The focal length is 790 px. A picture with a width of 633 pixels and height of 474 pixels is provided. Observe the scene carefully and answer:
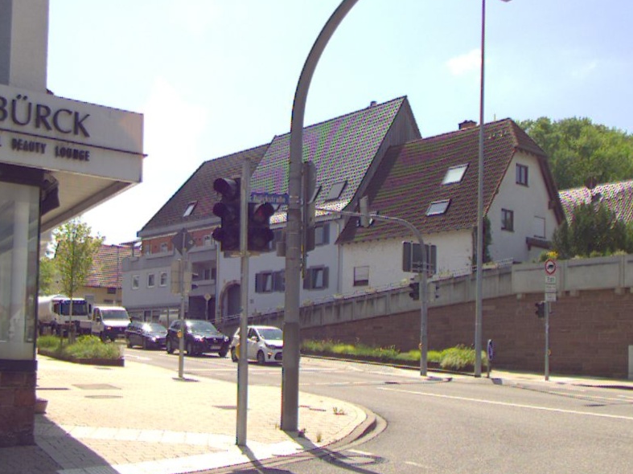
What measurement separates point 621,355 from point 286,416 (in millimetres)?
25519

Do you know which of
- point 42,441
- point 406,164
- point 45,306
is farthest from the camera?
point 45,306

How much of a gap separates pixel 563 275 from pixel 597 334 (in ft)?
8.92

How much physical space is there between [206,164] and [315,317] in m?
29.0

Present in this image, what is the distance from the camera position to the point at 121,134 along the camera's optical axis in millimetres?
9249

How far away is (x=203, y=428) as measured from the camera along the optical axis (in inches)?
404

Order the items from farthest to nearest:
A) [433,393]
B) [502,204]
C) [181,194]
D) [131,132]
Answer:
[181,194]
[502,204]
[433,393]
[131,132]

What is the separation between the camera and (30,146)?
851 cm

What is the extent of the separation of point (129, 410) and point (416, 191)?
39.6 meters

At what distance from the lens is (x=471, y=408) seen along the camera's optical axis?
15.0 meters

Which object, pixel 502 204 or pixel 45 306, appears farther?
pixel 45 306

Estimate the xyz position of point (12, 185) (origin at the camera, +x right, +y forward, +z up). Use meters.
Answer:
(-3.57, 9.00, 0.59)

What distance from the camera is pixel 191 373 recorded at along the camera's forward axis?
20.8 metres

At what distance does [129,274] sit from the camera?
7035 cm

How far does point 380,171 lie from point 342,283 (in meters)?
7.63

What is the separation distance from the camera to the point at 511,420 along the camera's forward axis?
13257 millimetres

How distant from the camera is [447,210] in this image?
4647cm

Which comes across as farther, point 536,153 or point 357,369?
point 536,153

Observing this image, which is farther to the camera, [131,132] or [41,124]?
[131,132]

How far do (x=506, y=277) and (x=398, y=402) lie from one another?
22.6 metres

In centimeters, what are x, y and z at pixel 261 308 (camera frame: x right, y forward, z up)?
(-360, 5062, -441)

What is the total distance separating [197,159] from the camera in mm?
73640

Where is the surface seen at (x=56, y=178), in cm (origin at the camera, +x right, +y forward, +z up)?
(-343, 1021, 75)
